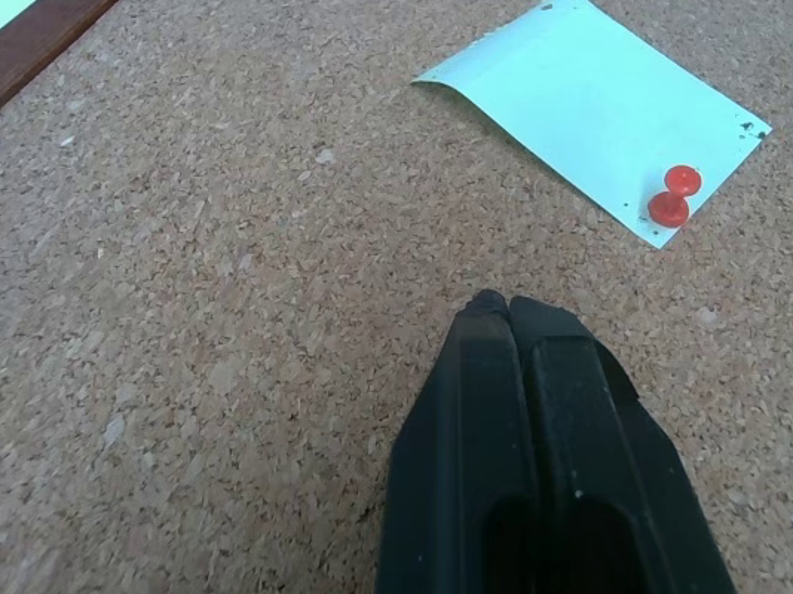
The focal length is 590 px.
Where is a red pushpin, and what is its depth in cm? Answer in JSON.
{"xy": [673, 198], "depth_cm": 11.9}
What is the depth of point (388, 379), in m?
0.100
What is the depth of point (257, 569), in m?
0.083
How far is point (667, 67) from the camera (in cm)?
15.2
